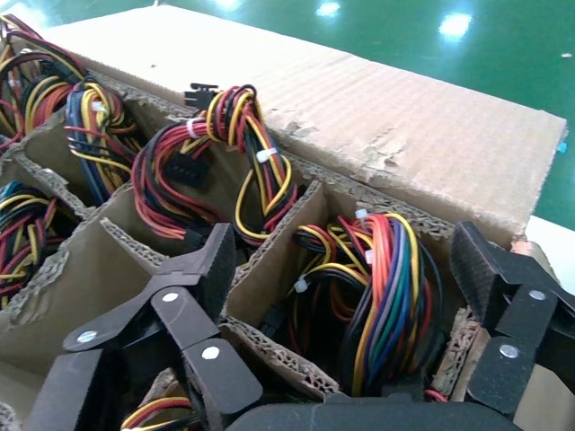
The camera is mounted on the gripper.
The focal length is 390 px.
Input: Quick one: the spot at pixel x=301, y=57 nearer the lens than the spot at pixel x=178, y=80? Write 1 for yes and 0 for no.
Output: 0
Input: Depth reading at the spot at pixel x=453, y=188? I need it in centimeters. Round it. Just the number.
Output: 17
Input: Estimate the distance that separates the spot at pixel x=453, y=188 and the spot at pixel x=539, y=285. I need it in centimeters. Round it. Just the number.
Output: 8
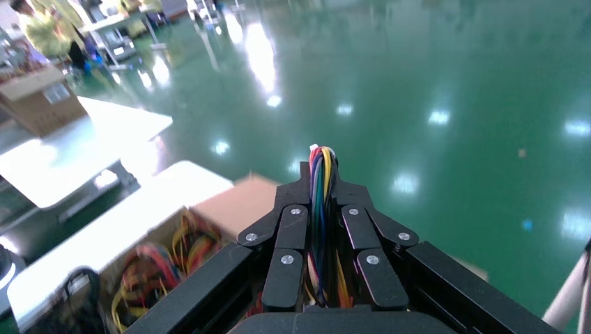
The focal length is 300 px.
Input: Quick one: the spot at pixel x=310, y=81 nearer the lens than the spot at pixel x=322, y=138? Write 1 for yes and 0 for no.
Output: 0
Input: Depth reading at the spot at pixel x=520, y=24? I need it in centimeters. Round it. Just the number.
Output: 300
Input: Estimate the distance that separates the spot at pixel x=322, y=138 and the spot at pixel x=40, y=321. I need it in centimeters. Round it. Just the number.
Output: 191
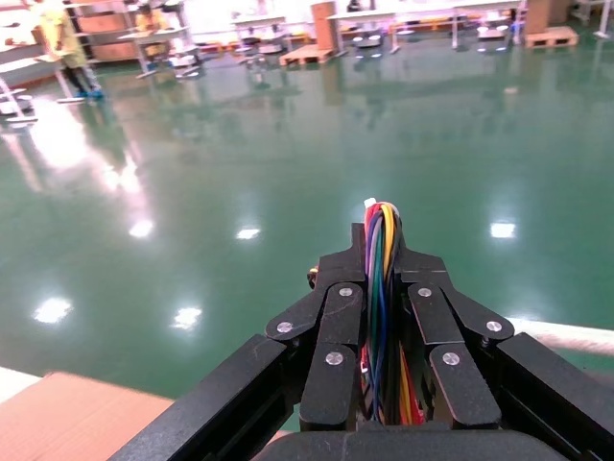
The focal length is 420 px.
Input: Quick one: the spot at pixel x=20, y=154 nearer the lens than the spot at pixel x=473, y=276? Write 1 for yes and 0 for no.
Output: 0
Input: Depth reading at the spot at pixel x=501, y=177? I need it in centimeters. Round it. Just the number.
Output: 265
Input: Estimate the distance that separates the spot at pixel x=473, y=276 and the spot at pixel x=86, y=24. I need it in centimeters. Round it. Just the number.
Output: 706
